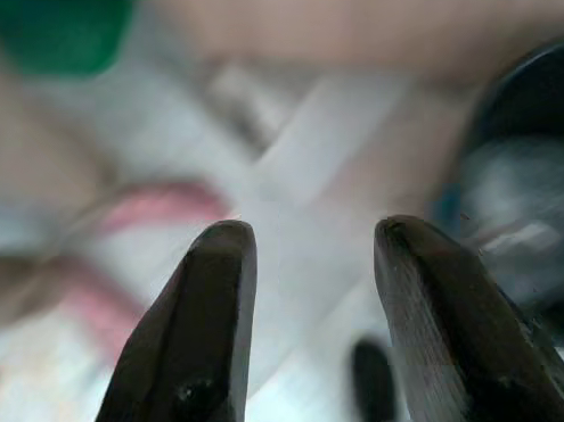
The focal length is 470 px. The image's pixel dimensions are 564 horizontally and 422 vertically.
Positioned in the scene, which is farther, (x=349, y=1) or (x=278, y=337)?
(x=278, y=337)

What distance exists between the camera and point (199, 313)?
0.065 metres

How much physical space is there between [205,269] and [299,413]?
2.038 ft

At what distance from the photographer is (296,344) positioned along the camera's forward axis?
25.55 inches

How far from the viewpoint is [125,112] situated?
32.33 inches

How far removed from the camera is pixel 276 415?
638 mm

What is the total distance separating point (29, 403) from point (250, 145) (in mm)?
508

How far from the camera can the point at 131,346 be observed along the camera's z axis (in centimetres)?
6.4

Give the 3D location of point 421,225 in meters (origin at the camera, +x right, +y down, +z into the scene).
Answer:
(0.027, 0.003, 0.089)

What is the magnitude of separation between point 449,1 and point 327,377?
0.480 meters

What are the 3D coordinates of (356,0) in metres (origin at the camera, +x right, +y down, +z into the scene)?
(0.072, -0.207, 0.448)

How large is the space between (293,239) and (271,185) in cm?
8.8

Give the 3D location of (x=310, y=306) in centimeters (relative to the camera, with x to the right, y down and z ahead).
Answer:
(3.9, 13.3, 65.3)

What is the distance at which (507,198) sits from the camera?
1.704ft

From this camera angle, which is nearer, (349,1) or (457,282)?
(457,282)

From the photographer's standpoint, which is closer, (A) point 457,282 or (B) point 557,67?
(A) point 457,282

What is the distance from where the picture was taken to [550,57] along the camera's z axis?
0.410 m

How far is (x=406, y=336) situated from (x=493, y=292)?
0.018 metres

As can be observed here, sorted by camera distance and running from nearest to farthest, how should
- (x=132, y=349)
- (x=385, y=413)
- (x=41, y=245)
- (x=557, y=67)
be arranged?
(x=132, y=349), (x=557, y=67), (x=385, y=413), (x=41, y=245)

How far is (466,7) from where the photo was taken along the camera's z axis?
17.18 inches

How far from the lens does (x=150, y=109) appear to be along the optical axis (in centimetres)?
80.9

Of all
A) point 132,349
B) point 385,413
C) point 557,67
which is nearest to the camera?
point 132,349

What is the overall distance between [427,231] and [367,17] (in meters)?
0.447
